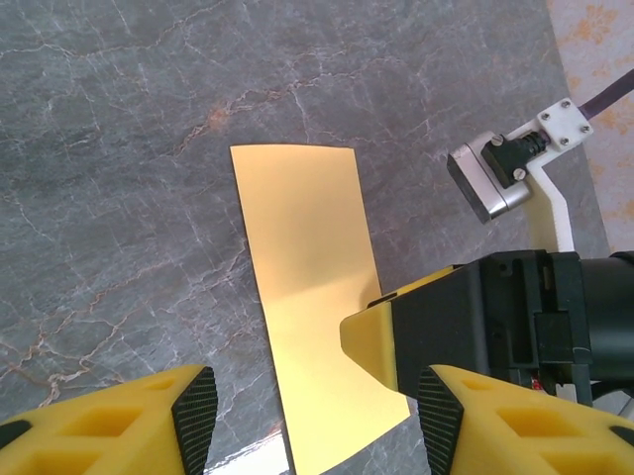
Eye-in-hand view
Let me know the depth of the point at x=467, y=267. 145 millimetres
Quick one: the point at x=351, y=147 or the point at x=180, y=356, which is farther out from the camera? The point at x=351, y=147
Estimate the distance from the camera to the point at x=115, y=340. 174 millimetres
For this photo, is the point at x=494, y=329 or the point at x=298, y=288 closer to the camera? The point at x=494, y=329
What is the true 3D distance from the point at x=180, y=356 to the point at x=115, y=340? 31 millimetres
How far apart, point to point, are the point at x=351, y=147 and the point at x=270, y=315? 134 millimetres
